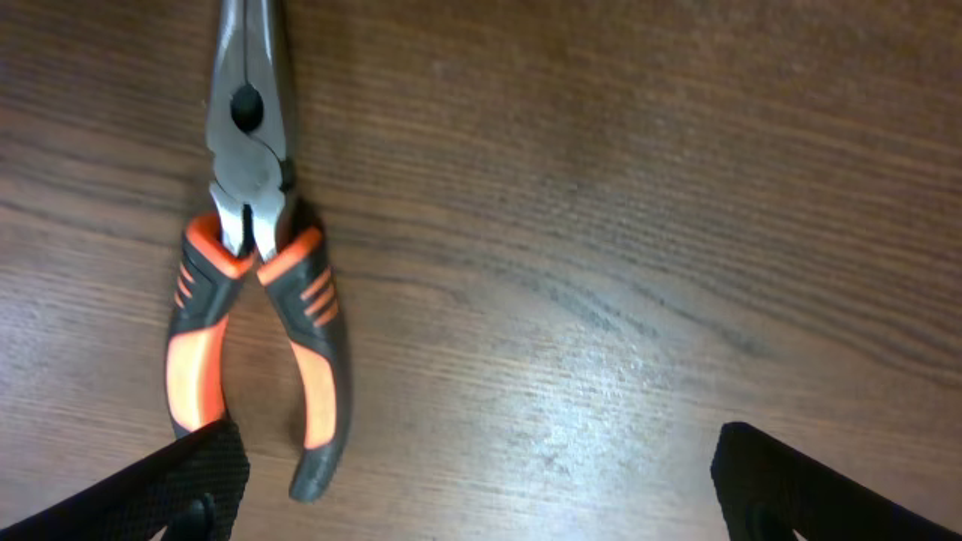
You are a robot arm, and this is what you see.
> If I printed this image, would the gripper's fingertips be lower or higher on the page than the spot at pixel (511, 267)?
Lower.
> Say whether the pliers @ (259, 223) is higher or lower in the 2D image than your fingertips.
Higher.
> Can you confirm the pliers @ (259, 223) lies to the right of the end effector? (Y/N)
N.
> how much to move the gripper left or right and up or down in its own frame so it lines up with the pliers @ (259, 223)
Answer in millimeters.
Left: 55 mm, then up: 31 mm.
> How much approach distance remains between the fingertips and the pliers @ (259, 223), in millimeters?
43 mm.
